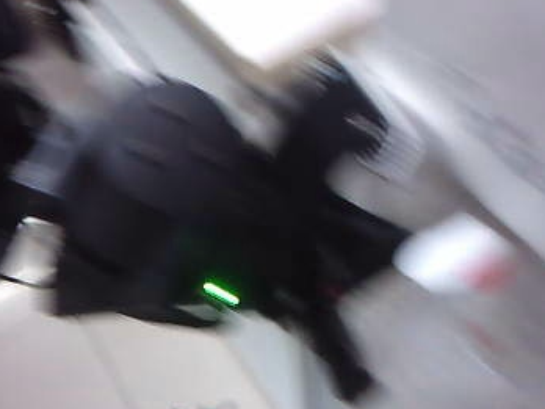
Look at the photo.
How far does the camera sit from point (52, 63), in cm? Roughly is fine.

around 162 cm

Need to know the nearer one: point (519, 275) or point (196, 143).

point (196, 143)

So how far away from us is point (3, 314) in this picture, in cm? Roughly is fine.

around 121 cm

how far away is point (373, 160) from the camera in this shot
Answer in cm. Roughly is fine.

around 30 cm

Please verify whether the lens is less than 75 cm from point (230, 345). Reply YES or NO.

NO

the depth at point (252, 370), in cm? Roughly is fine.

around 108 cm

